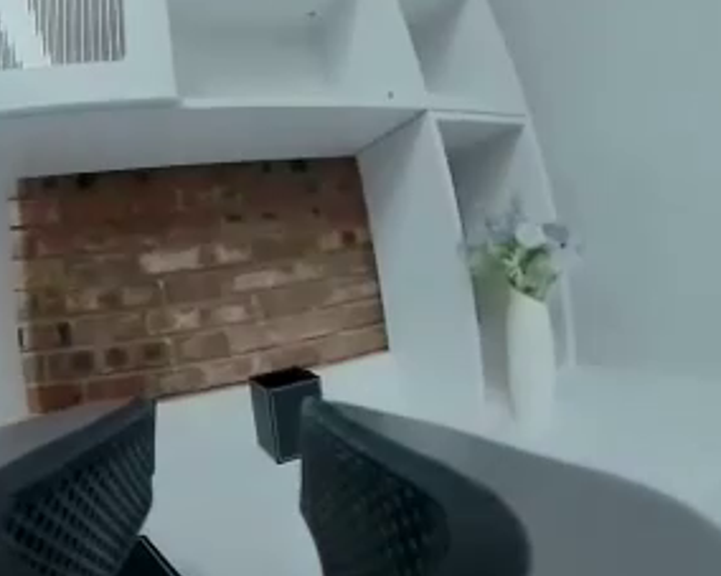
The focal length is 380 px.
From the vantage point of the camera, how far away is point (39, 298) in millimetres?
528

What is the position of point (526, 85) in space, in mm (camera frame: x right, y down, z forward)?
(478, -513, 976)

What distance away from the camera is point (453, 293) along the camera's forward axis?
0.656 m

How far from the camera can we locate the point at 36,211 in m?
0.518

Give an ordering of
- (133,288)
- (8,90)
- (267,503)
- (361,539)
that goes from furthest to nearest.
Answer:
(133,288), (267,503), (8,90), (361,539)

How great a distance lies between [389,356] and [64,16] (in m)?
0.816

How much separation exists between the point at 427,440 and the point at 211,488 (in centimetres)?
51.8

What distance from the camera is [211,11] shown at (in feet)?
1.922

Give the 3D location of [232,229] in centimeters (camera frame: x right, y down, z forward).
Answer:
(-24.9, -11.3, 72.5)

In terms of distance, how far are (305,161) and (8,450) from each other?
0.823m

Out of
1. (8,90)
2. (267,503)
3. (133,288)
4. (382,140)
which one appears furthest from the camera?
(382,140)

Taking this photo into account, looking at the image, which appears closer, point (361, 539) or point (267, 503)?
point (361, 539)

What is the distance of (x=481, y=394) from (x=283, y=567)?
380 millimetres

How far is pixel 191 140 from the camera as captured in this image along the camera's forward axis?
1.685ft

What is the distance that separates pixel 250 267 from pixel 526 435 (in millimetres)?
551

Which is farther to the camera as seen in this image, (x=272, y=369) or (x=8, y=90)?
(x=272, y=369)

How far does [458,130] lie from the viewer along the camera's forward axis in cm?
70.3

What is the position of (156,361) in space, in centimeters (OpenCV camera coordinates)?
(-36.6, 15.1, 64.8)

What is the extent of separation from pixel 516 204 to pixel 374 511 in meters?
0.619

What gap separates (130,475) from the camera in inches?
3.58

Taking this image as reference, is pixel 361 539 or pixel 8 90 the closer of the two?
pixel 361 539

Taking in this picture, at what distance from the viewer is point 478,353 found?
0.636 m

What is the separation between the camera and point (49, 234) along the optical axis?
53.4 centimetres
